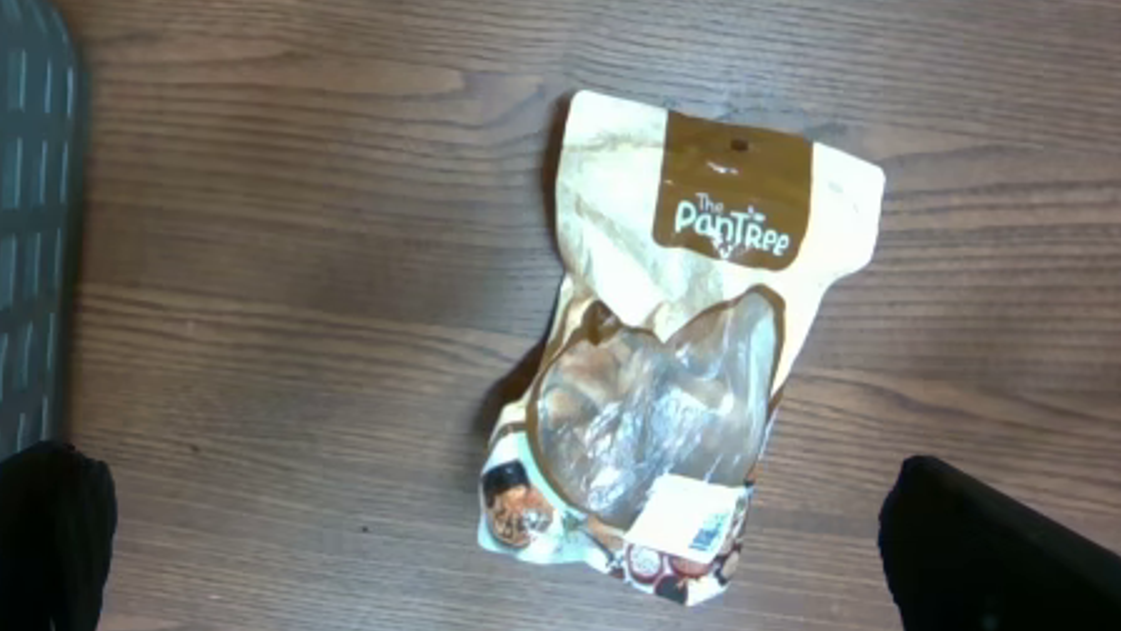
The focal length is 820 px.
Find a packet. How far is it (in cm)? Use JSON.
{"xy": [714, 214], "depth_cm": 35.3}
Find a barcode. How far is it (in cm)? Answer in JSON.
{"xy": [709, 532], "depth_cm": 37.3}
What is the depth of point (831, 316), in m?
0.399
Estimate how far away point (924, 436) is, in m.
0.402
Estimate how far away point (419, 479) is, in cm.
39.8
